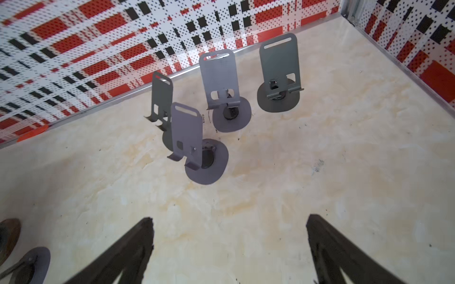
Operator: How would you describe where the grey stands at (219, 74) is, relative to the fingers, on all three gripper axes? A rough figure will do.
Robot: 0.01m left, then 0.06m up, then 0.21m forward.
